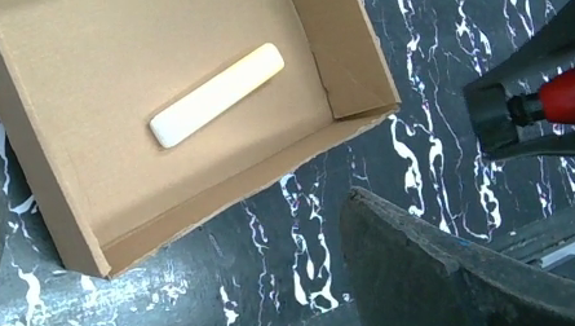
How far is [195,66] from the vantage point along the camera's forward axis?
39.6 centimetres

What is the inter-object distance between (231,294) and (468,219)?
27.8 centimetres

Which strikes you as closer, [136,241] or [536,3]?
[136,241]

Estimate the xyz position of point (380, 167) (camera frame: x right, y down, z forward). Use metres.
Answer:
(0.077, 0.003, 0.508)

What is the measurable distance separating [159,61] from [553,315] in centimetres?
33.7

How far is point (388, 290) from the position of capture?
0.123 metres

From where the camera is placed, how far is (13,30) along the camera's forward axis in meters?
0.314

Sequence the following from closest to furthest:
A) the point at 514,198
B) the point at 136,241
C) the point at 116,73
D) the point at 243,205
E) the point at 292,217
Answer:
1. the point at 136,241
2. the point at 116,73
3. the point at 243,205
4. the point at 292,217
5. the point at 514,198

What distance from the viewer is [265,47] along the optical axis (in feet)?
1.365

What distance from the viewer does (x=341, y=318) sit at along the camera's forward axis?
18.34 inches

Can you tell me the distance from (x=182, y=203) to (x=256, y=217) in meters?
0.065

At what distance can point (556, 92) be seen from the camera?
0.357 meters

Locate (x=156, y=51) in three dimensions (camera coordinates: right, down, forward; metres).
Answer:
(-0.090, -0.078, 0.377)

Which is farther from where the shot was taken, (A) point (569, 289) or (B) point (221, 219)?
(B) point (221, 219)

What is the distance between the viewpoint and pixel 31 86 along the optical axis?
31.9cm

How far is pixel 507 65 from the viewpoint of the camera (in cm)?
36.1

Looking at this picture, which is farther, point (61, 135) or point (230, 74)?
point (230, 74)

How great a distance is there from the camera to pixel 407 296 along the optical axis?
114 mm

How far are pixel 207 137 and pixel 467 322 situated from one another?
1.043 feet

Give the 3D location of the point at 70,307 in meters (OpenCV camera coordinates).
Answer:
(-0.131, 0.088, 0.324)

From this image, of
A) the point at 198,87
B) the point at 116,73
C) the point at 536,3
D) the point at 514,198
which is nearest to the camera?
the point at 116,73

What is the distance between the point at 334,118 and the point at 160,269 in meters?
0.195

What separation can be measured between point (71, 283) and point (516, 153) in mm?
280
